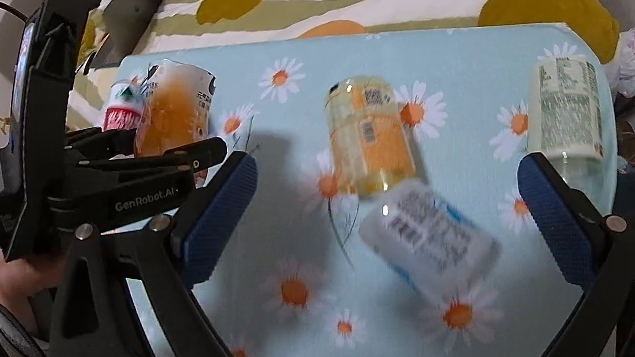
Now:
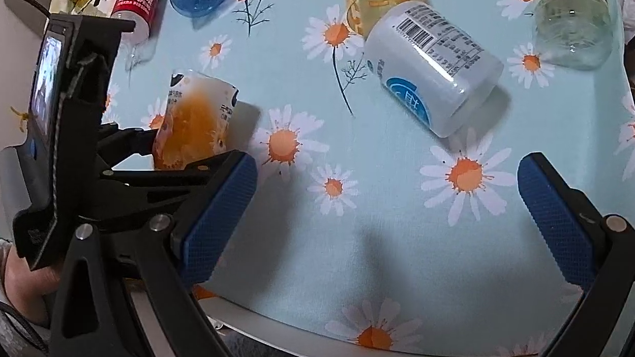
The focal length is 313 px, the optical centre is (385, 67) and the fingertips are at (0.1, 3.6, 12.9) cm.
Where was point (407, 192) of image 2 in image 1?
[408, 331]
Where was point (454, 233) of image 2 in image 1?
out of view
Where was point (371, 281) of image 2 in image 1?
out of view
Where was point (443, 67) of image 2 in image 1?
[433, 264]
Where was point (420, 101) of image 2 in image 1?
[414, 284]
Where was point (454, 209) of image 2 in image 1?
[449, 341]
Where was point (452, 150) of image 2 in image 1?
[446, 299]
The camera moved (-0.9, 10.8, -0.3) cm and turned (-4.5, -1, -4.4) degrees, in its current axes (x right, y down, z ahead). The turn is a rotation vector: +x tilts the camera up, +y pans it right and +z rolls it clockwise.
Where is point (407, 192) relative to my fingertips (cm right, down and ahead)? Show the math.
Match in image 1: (408, 331)
Lens distortion: too large to triangulate
Depth by eye ~ 19.7 cm
Right of the camera ~ 1.5 cm
Down from the camera ~ 8.4 cm
Offset = (right, down, depth) - fingertips = (1.5, 8.4, 19.7) - (0.1, 3.6, 12.9) = (1.4, 4.8, 6.8) cm
Between the fingers? no
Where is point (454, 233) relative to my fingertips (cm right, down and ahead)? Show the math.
Match in image 1: out of view, so can't triangulate
Depth by eye ~ 17.9 cm
Right of the camera ~ 4.5 cm
Down from the camera ~ 10.7 cm
Offset = (right, down, depth) - fingertips = (4.5, 10.7, 17.9) - (0.1, 3.6, 12.9) = (4.4, 7.1, 5.0) cm
Between the fingers? no
